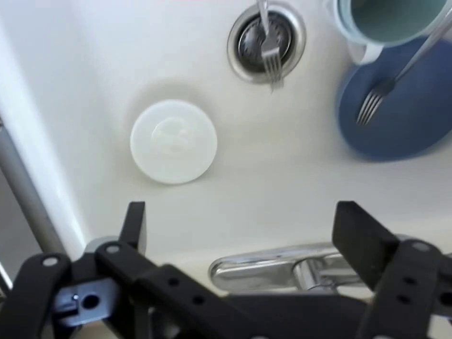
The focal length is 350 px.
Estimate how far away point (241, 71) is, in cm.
54.2
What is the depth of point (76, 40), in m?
0.486
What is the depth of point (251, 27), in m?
0.509
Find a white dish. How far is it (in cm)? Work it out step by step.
Location: (173, 142)
Endpoints: (130, 142), (217, 142)
Size in the image = 217 - 130 = 87 px
True size ≈ 13.9 cm
Distance from the camera = focal length · true size / size in the image = 350 · 13.9 / 87 = 55.9 cm
